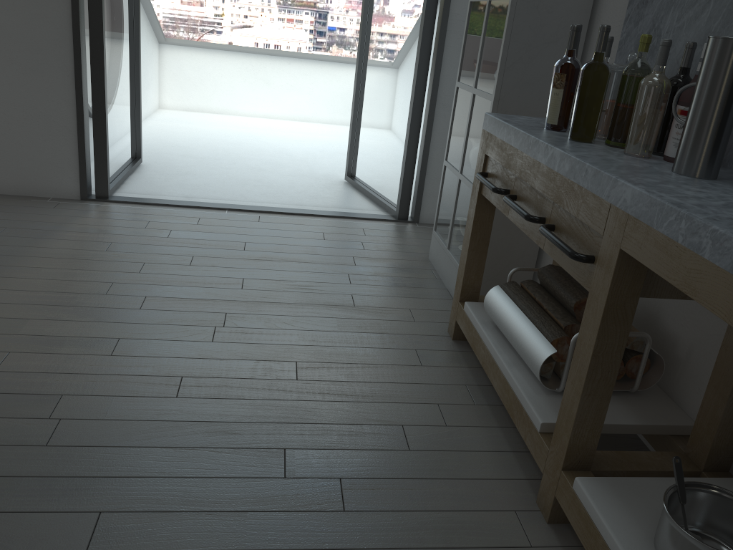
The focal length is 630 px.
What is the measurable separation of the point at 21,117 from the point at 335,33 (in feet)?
55.1

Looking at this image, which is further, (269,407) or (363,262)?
(363,262)

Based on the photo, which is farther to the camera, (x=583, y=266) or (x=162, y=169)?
(x=162, y=169)

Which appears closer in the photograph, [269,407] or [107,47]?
[269,407]

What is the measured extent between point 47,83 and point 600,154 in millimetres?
3276

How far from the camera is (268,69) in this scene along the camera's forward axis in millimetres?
7606

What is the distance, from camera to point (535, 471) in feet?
6.46

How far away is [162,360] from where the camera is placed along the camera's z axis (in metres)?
2.33

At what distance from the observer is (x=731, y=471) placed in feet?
5.81

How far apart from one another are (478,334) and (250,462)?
99 cm

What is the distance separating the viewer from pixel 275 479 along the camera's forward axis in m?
1.81

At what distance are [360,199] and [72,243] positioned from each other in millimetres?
2101

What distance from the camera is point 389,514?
5.66 feet

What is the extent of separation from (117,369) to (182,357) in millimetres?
231

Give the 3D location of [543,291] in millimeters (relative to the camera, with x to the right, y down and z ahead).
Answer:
(637, 126, 2282)

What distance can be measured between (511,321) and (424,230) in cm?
205

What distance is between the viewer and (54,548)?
1.50 m

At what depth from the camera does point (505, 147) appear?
7.39 ft

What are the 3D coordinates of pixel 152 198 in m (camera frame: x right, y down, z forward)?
(-1.42, -0.38, 4.20)

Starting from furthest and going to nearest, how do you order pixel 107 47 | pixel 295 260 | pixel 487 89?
1. pixel 107 47
2. pixel 487 89
3. pixel 295 260

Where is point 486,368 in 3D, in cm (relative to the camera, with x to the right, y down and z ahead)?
(44, 41, 230)

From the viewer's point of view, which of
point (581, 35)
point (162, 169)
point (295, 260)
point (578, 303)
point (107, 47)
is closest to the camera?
point (578, 303)

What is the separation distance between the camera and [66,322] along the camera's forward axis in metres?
2.52
